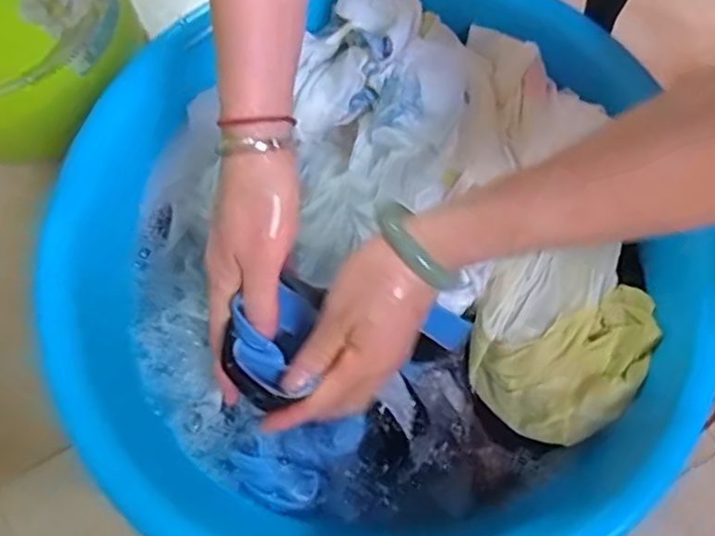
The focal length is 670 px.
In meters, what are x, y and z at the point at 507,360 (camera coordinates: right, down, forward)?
(0.121, 0.074, 0.532)

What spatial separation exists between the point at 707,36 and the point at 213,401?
0.67 metres

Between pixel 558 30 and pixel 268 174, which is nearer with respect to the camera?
pixel 268 174

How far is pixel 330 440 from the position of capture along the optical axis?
53.7 cm

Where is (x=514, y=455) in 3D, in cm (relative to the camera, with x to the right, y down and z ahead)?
(12.9, 15.4, 54.1)

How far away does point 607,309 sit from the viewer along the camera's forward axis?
20.96 inches

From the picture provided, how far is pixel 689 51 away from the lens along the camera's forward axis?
2.466 ft

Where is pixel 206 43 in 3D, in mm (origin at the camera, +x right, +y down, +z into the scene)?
(-123, -183, 554)

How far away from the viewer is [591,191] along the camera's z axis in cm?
31.7

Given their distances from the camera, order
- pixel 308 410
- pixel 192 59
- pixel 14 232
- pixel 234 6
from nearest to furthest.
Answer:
pixel 234 6 < pixel 308 410 < pixel 192 59 < pixel 14 232

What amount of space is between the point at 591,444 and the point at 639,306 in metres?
0.12

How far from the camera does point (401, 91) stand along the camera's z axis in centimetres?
50.4

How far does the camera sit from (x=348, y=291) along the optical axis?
1.269 feet

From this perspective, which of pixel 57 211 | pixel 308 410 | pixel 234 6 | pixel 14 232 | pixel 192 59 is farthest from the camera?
pixel 14 232

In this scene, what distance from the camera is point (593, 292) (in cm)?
52.9

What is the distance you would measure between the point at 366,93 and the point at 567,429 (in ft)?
1.01

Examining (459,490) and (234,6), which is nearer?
(234,6)

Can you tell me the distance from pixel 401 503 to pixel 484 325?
0.521 feet

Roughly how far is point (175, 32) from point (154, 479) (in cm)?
33.6

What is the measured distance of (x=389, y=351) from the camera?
15.44 inches

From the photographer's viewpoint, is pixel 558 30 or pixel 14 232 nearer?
pixel 558 30

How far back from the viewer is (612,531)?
430mm

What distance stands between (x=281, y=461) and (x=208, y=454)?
57 mm
